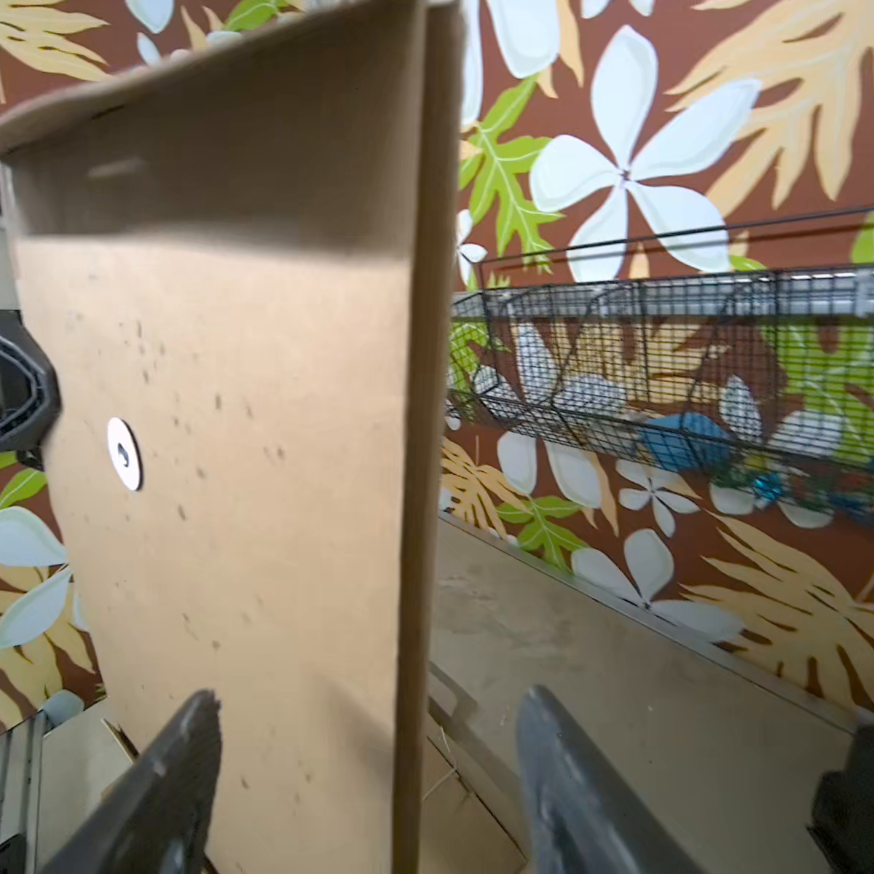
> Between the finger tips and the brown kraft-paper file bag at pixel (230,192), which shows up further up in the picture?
the brown kraft-paper file bag at pixel (230,192)
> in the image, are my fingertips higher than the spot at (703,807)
yes
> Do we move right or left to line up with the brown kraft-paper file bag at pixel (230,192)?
left
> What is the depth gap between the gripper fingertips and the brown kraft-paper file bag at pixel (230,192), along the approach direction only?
roughly 0.041 m
